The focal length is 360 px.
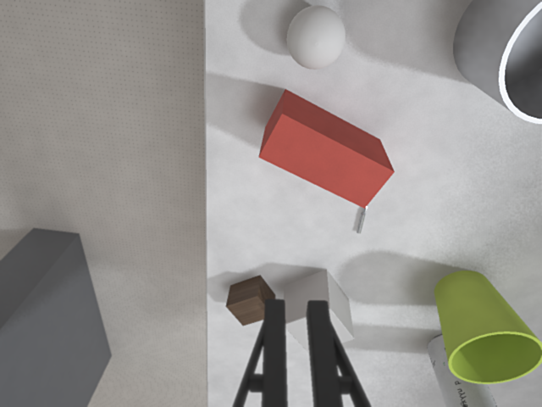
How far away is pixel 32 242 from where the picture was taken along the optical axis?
1.349m

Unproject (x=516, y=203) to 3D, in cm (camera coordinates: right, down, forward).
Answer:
(24.3, 0.0, 35.3)

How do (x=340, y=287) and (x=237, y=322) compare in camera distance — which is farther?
(x=237, y=322)

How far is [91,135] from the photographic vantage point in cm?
117.3

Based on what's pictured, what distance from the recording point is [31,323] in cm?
118.5

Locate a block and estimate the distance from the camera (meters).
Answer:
[325,150], 0.269 meters

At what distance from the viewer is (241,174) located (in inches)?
14.04

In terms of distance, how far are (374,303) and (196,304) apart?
1.296 meters

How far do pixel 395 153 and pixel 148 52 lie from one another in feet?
2.981

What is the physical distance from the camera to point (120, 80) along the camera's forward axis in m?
1.063

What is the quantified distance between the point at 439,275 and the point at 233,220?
0.247m

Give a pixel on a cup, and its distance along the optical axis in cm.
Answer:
(478,318), 34.5 cm

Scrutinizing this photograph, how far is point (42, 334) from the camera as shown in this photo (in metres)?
1.253

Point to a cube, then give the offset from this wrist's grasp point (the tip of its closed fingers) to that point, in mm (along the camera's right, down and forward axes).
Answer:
(317, 290), offset (44, 63, 283)

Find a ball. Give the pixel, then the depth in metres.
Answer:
(316, 37), 0.243 metres

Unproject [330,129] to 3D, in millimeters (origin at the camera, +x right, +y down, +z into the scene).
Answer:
(47, -58, 280)

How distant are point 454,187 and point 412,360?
0.947ft

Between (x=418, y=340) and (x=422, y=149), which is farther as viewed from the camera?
(x=418, y=340)

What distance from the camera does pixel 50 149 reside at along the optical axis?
1214 millimetres

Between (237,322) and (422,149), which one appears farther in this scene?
(237,322)

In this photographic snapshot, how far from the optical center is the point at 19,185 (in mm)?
1307

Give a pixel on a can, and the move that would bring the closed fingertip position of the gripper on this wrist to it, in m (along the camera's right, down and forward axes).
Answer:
(454, 386), offset (0.205, 0.177, 0.295)
